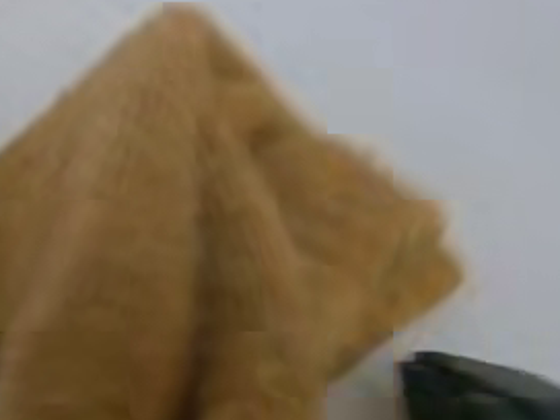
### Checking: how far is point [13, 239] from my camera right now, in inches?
3.8 inches

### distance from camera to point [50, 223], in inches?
3.4 inches

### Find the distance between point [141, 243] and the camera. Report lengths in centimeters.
7.8 centimeters

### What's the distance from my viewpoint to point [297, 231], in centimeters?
9.6 centimeters

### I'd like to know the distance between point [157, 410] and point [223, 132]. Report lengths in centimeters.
3.5 centimeters

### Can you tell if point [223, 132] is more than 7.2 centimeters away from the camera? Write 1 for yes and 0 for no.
1

